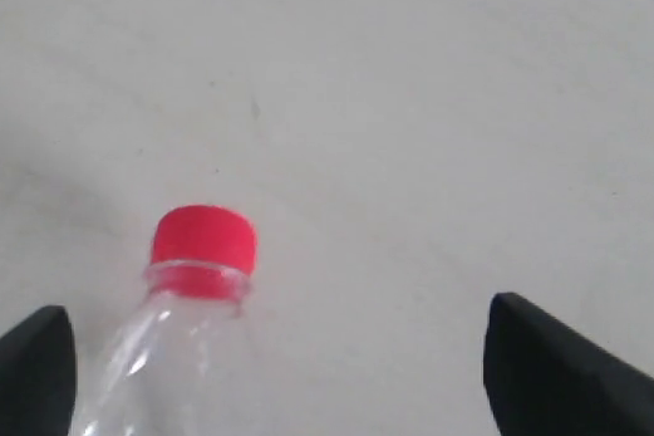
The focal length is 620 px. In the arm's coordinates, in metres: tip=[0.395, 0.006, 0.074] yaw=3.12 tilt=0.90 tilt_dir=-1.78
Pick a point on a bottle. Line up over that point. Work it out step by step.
Bottle: at (167, 405)
Spot straight below the gripper: (204, 416)
Offset right in the image ≈ -0.012 m
Offset up in the image ≈ 0.003 m
Image right, in the arm's axes = (cos(yaw), sin(yaw)) = (cos(3.12), sin(3.12)) = (-1.000, 0.022)
Image up, in the arm's axes = (-sin(yaw), cos(yaw)) = (-0.022, -1.000)
Move = offset right · image right + offset up · image up = -0.012 · (-1.000, 0.022) + 0.003 · (-0.022, -1.000) = (0.012, -0.003) m
Goal = tip + move = (0.395, 0.006) + (0.012, -0.003) = (0.407, 0.003) m
Distance to move = √(0.012² + (-0.003)²) = 0.012 m
Lined up before moving (within 0.02 m)? 0.012 < 0.02, so yes
